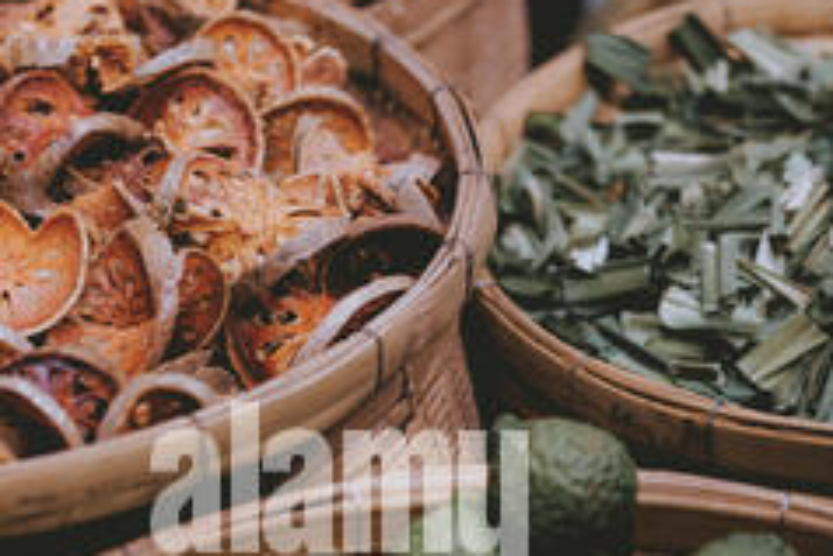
**Question:** The dried bael fruit slice near (302, 326): how long (inches)?
**Answer:** 2.5 inches

